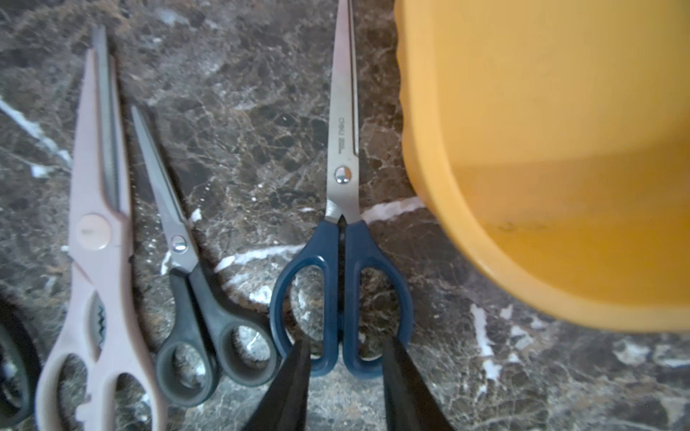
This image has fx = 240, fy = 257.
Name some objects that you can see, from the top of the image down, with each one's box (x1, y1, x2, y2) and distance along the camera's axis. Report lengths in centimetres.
blue handled scissors: [270, 0, 413, 379]; 11.4 cm
pink scissors: [35, 27, 167, 431]; 12.9 cm
black handled scissors: [132, 107, 281, 407]; 12.0 cm

